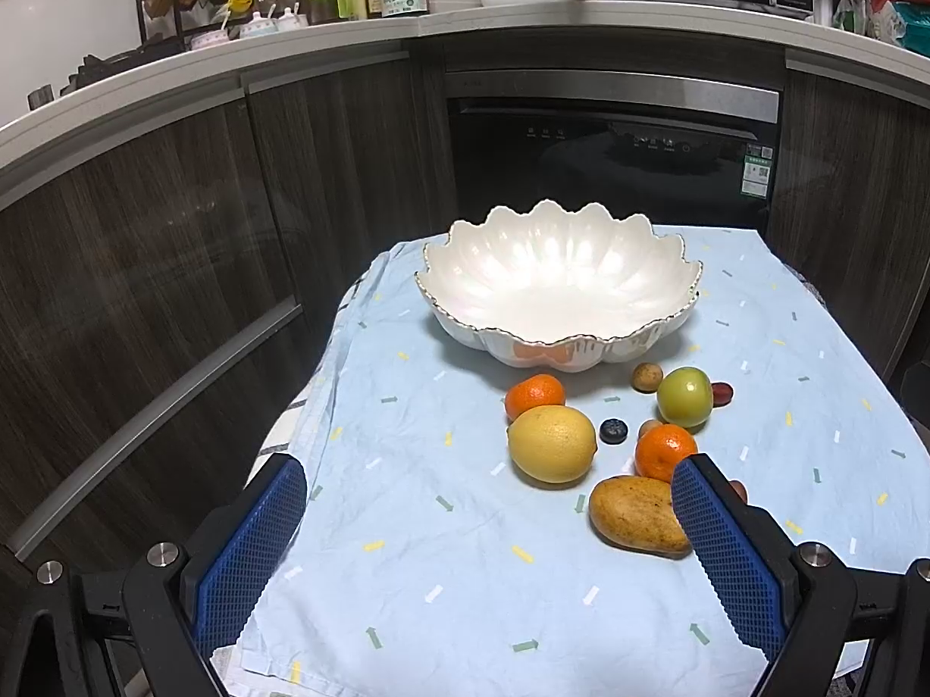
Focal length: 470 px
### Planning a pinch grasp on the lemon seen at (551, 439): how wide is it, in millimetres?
59 mm

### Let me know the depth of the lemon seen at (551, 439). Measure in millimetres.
292 mm

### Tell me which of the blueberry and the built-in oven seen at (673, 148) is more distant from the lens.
The built-in oven

